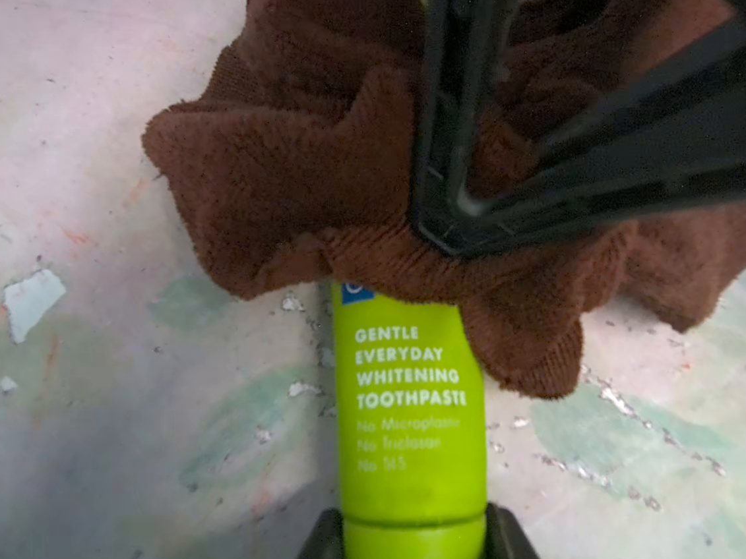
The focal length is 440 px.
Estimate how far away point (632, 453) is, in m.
0.105
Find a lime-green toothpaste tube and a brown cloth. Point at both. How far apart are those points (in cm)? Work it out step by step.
Lime-green toothpaste tube: pixel (409, 374), depth ≈ 8.5 cm
Brown cloth: pixel (281, 157), depth ≈ 8.0 cm
Offset across the image ≈ 4.4 cm
Depth offset = 8.5 - 8.0 = 0.5 cm
Distance = sqrt(offset across the image^2 + depth offset^2) = sqrt(4.4^2 + 0.5^2) = 4.4 cm
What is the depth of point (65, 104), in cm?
11.9
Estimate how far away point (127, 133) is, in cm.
11.7
